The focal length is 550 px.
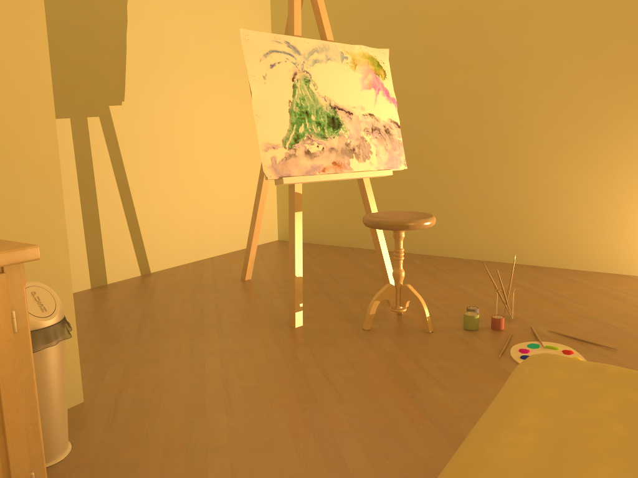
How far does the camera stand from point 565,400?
1027mm

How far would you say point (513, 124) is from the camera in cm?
390

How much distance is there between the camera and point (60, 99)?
3292 millimetres

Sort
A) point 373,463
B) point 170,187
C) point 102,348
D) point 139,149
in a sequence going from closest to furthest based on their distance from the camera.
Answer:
point 373,463 → point 102,348 → point 139,149 → point 170,187

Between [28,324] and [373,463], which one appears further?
[373,463]

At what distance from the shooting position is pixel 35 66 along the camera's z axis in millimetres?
1746

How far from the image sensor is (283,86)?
2.73 metres

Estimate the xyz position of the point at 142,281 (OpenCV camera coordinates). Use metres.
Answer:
(-1.19, 0.29, 3.72)

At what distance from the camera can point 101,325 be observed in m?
2.83

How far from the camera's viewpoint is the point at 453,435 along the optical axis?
1716mm

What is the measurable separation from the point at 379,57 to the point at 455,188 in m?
1.36

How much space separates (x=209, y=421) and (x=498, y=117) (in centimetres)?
306

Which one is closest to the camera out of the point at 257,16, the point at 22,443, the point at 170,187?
the point at 22,443

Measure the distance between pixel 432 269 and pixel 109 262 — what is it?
2.21m

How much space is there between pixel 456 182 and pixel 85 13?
9.08 feet

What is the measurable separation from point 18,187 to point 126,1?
237cm

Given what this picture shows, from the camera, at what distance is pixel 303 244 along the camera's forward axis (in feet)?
16.2

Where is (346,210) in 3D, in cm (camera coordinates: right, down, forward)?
(24, -24, 475)

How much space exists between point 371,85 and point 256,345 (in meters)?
1.62

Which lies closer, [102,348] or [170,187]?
[102,348]

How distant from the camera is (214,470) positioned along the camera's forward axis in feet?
5.11

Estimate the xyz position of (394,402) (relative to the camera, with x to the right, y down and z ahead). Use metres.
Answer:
(0.27, 0.57, 1.94)

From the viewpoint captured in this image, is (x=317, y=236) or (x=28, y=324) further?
(x=317, y=236)
